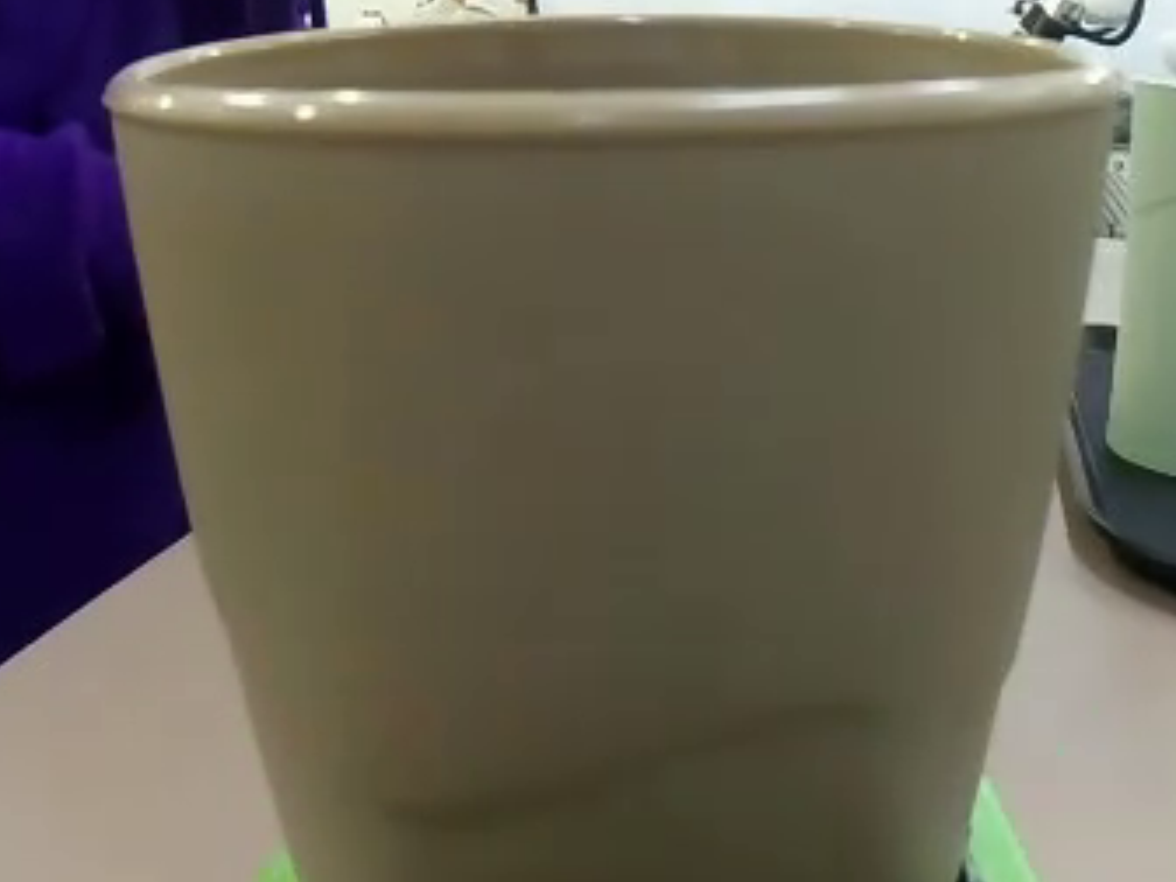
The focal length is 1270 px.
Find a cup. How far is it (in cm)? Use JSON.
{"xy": [614, 540], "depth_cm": 6.8}
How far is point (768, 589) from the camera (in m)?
0.071
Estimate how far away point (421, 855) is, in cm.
8.1
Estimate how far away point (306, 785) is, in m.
0.085
